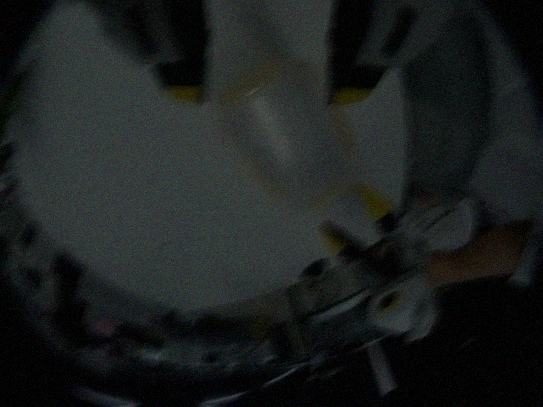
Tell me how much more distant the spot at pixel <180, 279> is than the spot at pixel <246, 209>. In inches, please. 5.6 inches
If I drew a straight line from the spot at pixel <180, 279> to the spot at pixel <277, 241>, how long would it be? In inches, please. 13.9 inches
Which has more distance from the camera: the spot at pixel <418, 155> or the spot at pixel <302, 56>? the spot at pixel <418, 155>
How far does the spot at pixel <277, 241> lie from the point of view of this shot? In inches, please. 16.2 inches
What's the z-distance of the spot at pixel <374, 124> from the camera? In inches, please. 10.2 inches
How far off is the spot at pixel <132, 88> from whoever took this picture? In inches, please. 6.0 inches
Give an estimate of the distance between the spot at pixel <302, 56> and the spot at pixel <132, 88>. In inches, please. 8.8 inches
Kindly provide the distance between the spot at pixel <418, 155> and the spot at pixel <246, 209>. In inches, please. 16.7 inches
